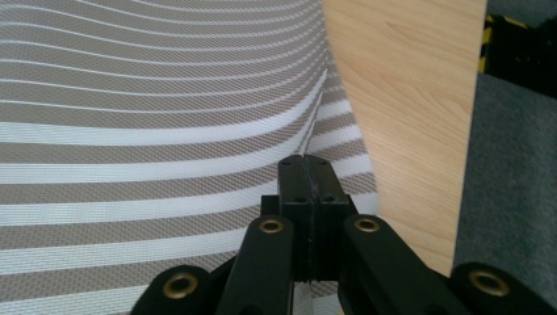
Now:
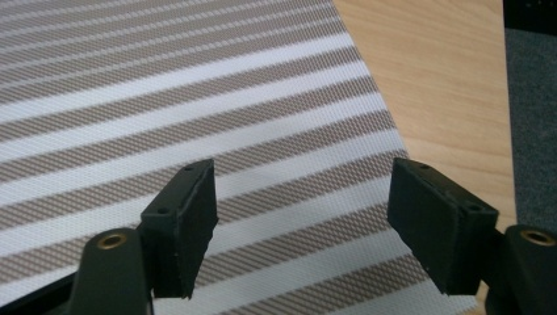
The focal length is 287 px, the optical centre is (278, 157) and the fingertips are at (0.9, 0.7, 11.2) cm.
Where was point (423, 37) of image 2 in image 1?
[405, 124]
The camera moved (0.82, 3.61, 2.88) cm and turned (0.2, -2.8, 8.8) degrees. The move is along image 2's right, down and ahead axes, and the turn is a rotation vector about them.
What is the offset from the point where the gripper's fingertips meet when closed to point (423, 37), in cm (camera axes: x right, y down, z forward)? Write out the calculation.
Same point in image 1: (405, 124)
Lens distortion: small
Corrected for the turn = (405, 124) rotated by (-0.2, 2.8, -8.8) degrees = (415, 104)
Parallax in y = 104 - 37 = 67 px
Pixels from centre = 104 - 157 = -53 px
Depth = (focal length * move down - pixels from centre * move ahead) / parallax = (287 * 3.61 - (-53) * 2.88) / 67 = (1036.07 - (-152.64)) / 67 = 1188.71 / 67 = 17.7 cm
Right of the camera = (x - centre x) * depth / focal length = (423 - 278) * 17.7 / 287 = 8.9 cm
Down from the camera = (y - centre y) * depth / focal length = (37 - 157) * 17.7 / 287 = -7.4 cm
Offset = (right, down, depth) - fingertips = (8.9, -7.4, 17.7) - (0.9, 0.7, 11.2) = (8.0, -8.1, 6.5) cm
Would closing now pinch that exact spot? no
